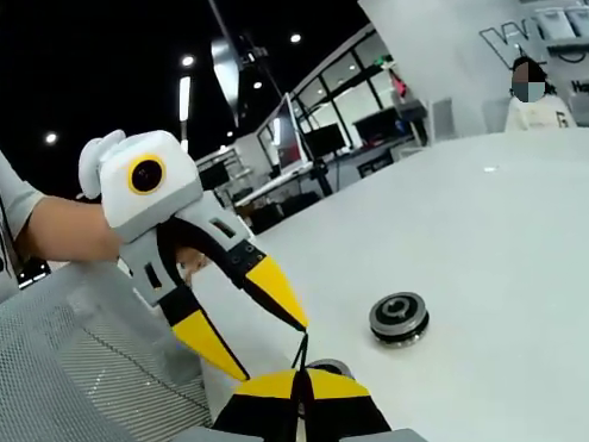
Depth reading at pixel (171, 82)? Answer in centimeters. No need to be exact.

Approx. 238 cm

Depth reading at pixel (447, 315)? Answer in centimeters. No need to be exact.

Approx. 15 cm

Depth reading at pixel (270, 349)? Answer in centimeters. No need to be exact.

Approx. 20 cm

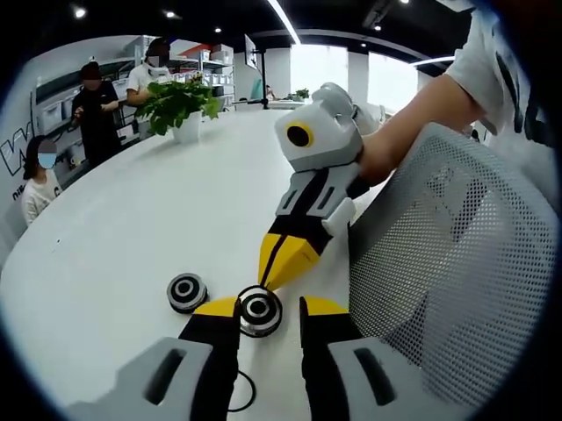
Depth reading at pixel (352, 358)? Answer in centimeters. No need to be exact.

Approx. 5 cm

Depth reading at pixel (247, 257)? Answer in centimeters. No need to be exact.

Approx. 21 cm

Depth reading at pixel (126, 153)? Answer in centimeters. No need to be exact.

Approx. 74 cm

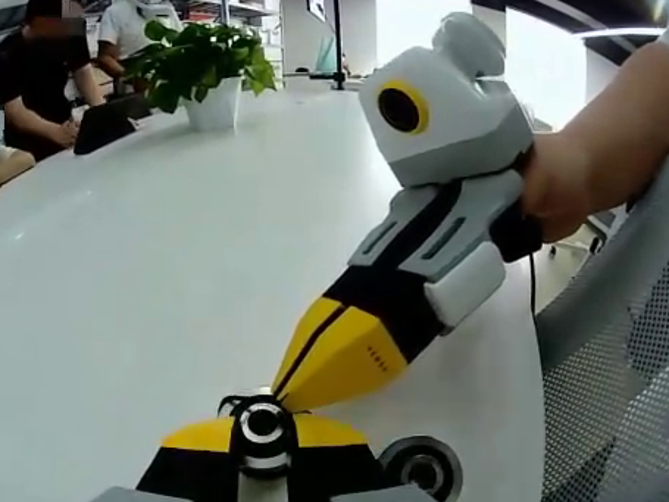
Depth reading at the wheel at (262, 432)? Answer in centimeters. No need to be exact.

Approx. 11 cm

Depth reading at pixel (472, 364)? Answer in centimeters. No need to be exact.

Approx. 17 cm

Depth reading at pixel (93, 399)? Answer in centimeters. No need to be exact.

Approx. 12 cm

